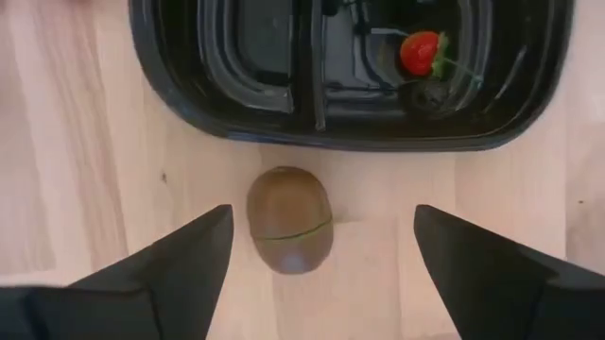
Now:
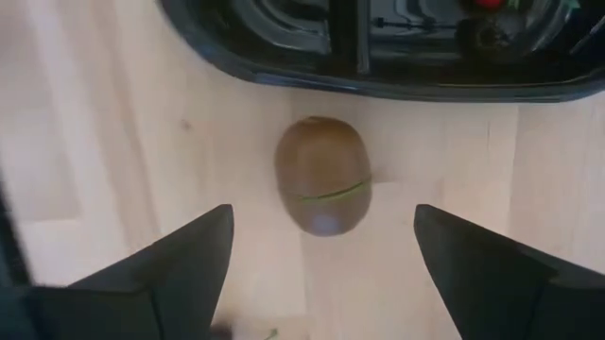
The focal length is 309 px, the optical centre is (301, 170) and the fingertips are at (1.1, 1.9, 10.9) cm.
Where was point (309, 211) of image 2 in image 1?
[279, 251]
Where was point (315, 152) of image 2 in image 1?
[282, 197]
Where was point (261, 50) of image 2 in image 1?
[233, 111]
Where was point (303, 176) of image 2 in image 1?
[273, 219]
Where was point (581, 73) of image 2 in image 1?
[495, 127]
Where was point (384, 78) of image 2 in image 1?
[339, 134]
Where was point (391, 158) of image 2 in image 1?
[350, 201]
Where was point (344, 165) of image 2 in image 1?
[309, 208]
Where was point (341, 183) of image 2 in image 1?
[307, 224]
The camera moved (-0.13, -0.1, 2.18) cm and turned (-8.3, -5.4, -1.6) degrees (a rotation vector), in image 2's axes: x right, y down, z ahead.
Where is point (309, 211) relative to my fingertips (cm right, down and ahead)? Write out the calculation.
In image 1: (279, 251)
Lens distortion: small
With the camera's turn undone = (279, 251) rotated by (8.3, 5.4, 1.6) degrees = (307, 204)
Parallax in y = 204 − 211 = -7 px, too small to triangulate
Depth ≈ 16.7 cm
Right of the camera = (x − centre x) × depth ÷ focal length = (309 − 301) × 16.7 ÷ 309 = 0.4 cm
Down from the camera = (y − centre y) × depth ÷ focal length = (211 − 170) × 16.7 ÷ 309 = 2.2 cm
From the fingertips = (right, down, depth) − fingertips = (0.4, 2.2, 16.7) − (1.1, 1.9, 10.9) = (-0.7, 0.3, 5.8) cm
Between the fingers? no
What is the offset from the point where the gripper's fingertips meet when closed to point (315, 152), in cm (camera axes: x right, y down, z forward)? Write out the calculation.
In image 1: (282, 197)
Lens distortion: small
With the camera's turn undone = (282, 197) rotated by (8.3, 5.4, 1.6) degrees = (311, 152)
Parallax in x = 311 − 315 = -4 px, too small to triangulate
Depth ≈ 16.2 cm
Right of the camera = (x − centre x) × depth ÷ focal length = (315 − 301) × 16.2 ÷ 309 = 0.7 cm
Down from the camera = (y − centre y) × depth ÷ focal length = (152 − 170) × 16.2 ÷ 309 = -0.9 cm
From the fingertips = (right, down, depth) − fingertips = (0.7, -0.9, 16.2) − (1.1, 1.9, 10.9) = (-0.4, -2.8, 5.3) cm
Between the fingers? no
